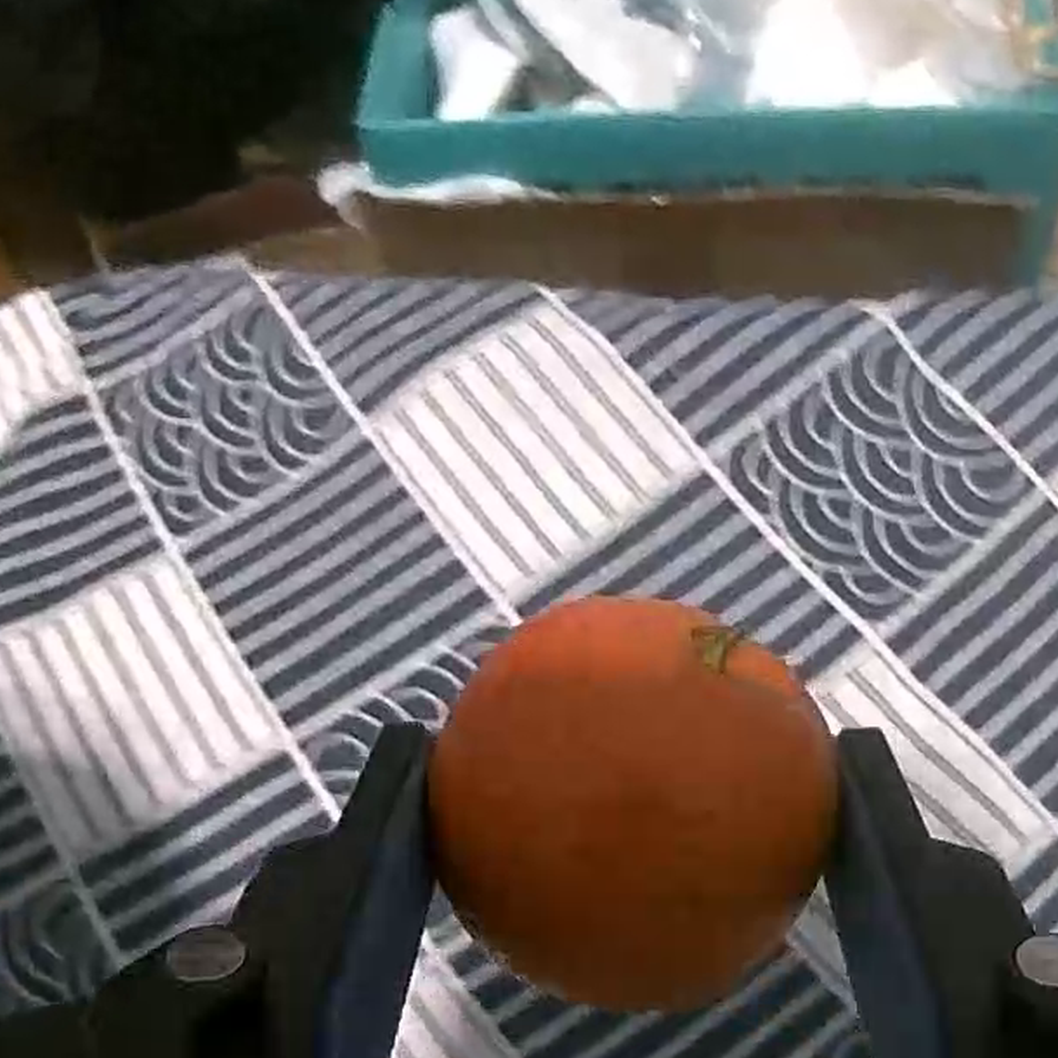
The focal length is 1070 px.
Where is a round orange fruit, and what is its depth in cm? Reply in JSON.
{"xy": [632, 779], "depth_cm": 9.8}
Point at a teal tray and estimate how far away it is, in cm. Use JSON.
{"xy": [1017, 146], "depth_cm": 47.2}
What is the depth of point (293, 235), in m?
0.751
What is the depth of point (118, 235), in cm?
79.7
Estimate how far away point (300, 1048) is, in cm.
6.8
